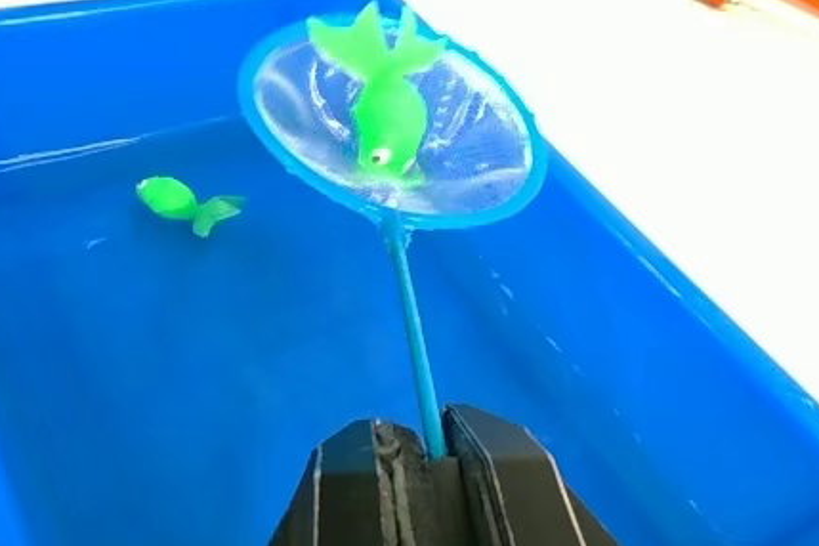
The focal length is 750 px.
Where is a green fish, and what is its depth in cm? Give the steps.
Position in the image: (163, 195)
Endpoints: (138, 193), (226, 218)
Apparent size = √((226 − 138)² + (218 − 193)²) = 91 px
True size ≈ 3.1 cm
Distance from the camera = focal length × true size / apparent size = 750 × 3.1 / 91 = 25.5 cm
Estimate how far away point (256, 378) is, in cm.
22.3
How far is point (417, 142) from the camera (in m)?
0.178
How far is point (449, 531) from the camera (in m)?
0.070
